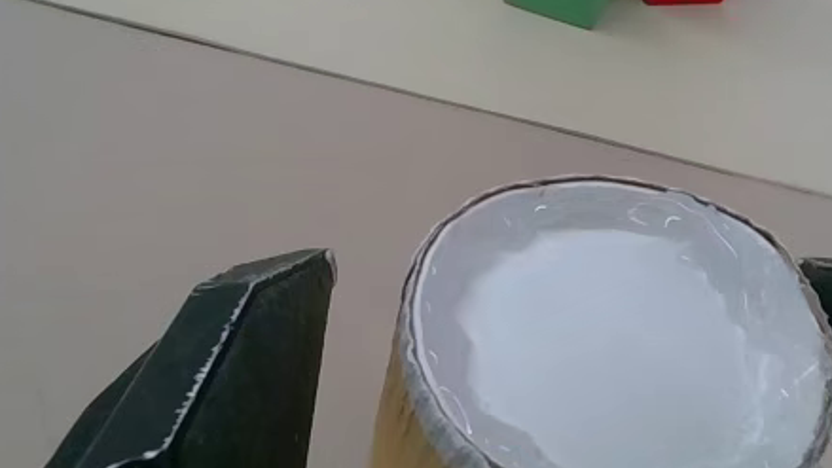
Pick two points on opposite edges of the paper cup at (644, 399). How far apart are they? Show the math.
Physical size ≈ 4.8 cm
Opposite edges: (395, 348), (827, 438)
Size in the image = sqrt((827 - 395)^2 + (438 - 348)^2) = 441 px
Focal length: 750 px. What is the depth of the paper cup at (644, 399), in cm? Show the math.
Depth = focal length * physical size / size in the image = 750 * 4.8 / 441 = 8.2 cm
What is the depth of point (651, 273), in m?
0.096
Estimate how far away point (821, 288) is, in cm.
9.2
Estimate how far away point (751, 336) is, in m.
0.089
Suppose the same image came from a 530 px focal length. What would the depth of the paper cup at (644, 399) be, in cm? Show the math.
Depth = focal length * physical size / size in the image = 530 * 4.8 / 441 = 5.8 cm
